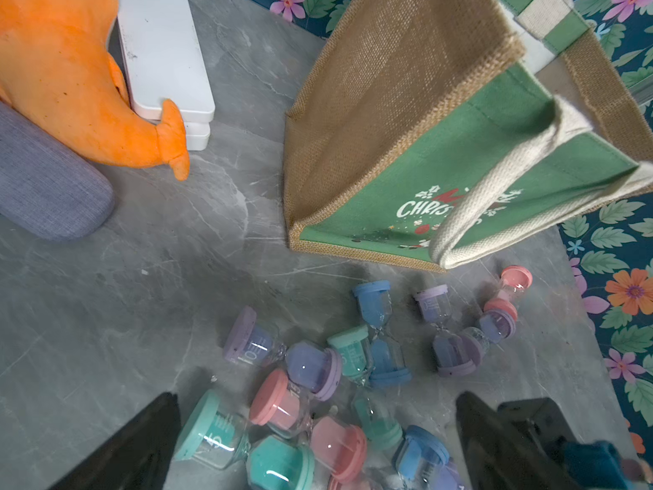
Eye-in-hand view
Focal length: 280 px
Of the point at (85, 101) and the point at (245, 248), which sits deeper in the scene?
the point at (245, 248)
Of the point at (17, 172) and the point at (121, 252), which sits deeper in the scene?
the point at (121, 252)
Of the point at (47, 106) and the point at (379, 345), which sits deeper in the scene?
the point at (379, 345)
